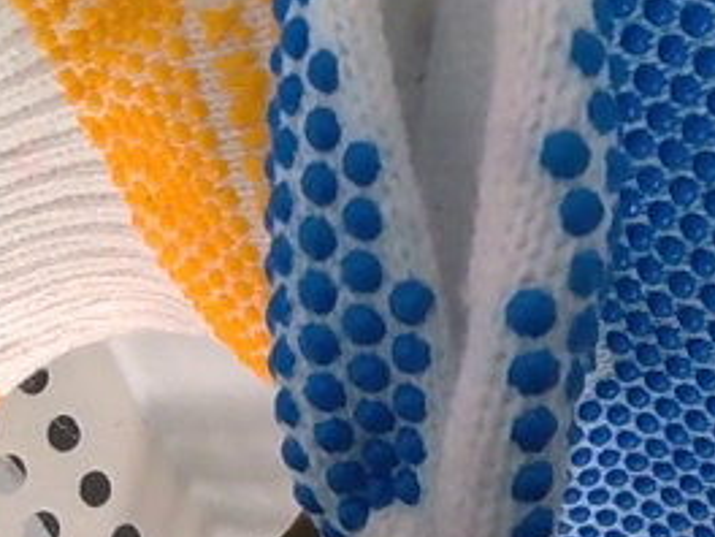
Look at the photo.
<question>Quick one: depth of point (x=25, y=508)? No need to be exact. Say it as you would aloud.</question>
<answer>twenty-three centimetres</answer>
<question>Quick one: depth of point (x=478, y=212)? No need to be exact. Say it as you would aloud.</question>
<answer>nine centimetres</answer>
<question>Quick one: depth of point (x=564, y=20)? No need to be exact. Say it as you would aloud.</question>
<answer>nine centimetres</answer>
